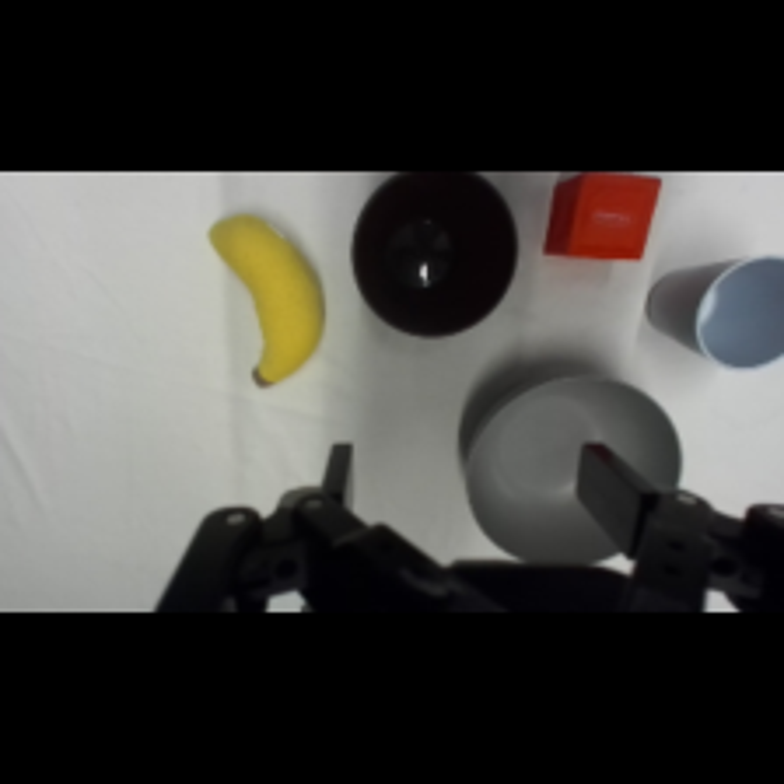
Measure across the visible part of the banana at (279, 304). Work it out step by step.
Physical size ≈ 12.8 cm
Endpoints: (252, 216), (300, 370)
Apparent size = √((300 - 252)² + (370 - 216)²) = 161 px
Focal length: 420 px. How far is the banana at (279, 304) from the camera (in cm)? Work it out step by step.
Depth = focal length · physical size / apparent size = 420 · 12.8 / 161 = 33.4 cm
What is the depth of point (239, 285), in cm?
37.5
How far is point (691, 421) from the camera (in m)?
0.407
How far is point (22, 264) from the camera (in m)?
0.373
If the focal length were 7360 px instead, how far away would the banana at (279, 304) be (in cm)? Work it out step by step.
Depth = focal length · physical size / apparent size = 7360 · 12.8 / 161 = 585.1 cm
